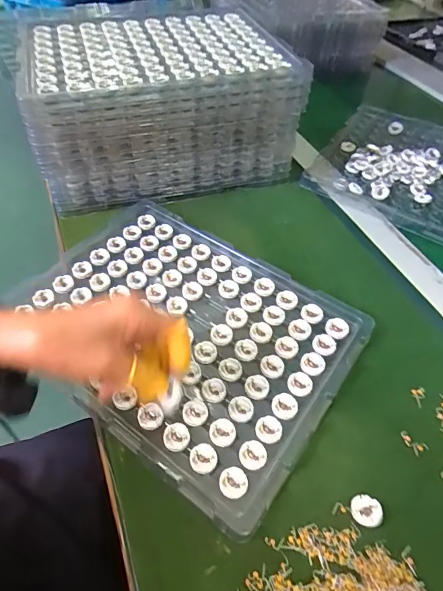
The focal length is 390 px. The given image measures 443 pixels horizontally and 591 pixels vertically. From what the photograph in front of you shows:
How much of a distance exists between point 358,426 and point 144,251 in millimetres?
317

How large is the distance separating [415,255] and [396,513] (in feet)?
1.076

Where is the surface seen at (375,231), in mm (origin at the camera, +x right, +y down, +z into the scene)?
(215, -90, 547)

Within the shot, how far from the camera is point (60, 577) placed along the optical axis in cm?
39.1

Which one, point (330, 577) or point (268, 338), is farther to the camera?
point (268, 338)

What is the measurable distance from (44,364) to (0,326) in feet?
0.132

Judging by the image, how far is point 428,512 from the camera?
32.6cm

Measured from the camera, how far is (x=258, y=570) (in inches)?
11.71

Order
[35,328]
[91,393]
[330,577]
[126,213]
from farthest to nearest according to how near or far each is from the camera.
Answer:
[126,213] → [91,393] → [330,577] → [35,328]

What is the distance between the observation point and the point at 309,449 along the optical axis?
1.161 feet

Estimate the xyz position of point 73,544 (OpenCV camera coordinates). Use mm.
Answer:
(-154, 260, 409)

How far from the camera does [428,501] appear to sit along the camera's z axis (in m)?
0.332

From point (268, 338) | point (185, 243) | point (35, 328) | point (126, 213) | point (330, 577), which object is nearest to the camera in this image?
point (35, 328)

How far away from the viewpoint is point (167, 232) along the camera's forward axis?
20.28 inches

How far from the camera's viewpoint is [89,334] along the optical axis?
270mm

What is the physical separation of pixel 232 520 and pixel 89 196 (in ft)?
1.420

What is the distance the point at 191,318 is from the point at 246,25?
1.468 feet

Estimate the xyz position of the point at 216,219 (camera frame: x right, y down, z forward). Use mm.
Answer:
(-8, -113, 582)

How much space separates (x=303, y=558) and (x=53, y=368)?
0.780 feet

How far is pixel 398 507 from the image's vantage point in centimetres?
32.9

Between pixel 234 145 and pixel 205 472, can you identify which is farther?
pixel 234 145

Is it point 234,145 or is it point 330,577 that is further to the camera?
point 234,145

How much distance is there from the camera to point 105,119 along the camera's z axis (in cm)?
45.1
